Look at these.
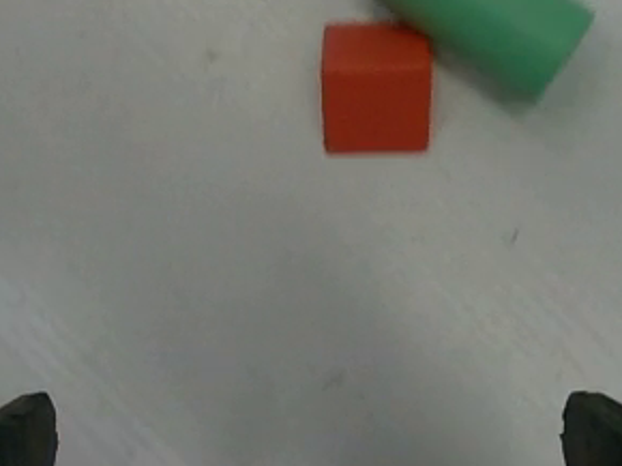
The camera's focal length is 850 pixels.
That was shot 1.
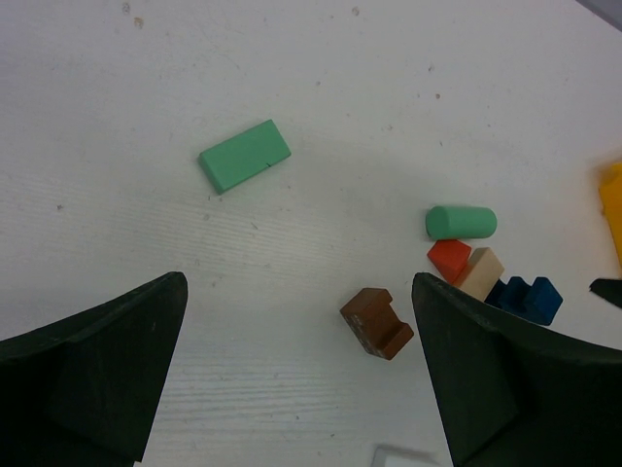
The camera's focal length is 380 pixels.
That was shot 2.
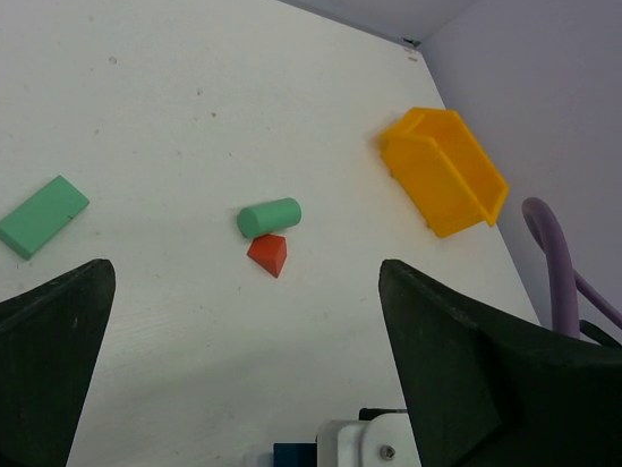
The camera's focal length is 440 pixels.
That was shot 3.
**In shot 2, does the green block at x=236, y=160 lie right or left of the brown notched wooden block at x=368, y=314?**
left

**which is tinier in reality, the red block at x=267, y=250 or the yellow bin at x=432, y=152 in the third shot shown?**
the red block

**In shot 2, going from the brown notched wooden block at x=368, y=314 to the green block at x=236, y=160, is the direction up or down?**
up

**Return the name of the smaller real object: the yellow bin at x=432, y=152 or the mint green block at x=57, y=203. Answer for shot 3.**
the mint green block

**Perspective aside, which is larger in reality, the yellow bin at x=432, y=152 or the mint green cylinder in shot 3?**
the yellow bin

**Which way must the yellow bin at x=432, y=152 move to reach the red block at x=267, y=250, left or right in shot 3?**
left

